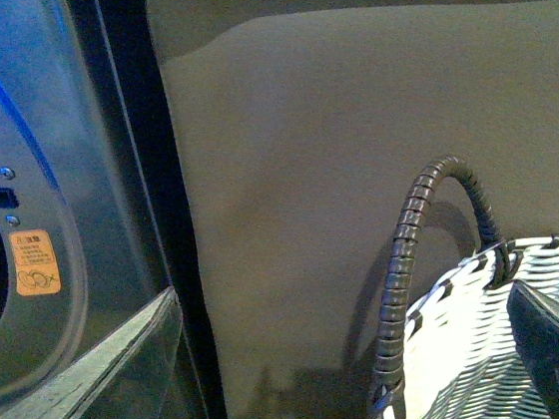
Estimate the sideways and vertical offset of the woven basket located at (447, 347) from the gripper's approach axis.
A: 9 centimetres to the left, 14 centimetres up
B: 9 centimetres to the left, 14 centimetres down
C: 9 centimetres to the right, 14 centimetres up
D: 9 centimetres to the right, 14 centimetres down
D
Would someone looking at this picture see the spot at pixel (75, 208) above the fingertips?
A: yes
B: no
A
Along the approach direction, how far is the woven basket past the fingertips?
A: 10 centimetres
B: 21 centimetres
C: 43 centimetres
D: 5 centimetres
A
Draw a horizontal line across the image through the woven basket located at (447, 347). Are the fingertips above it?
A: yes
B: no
A
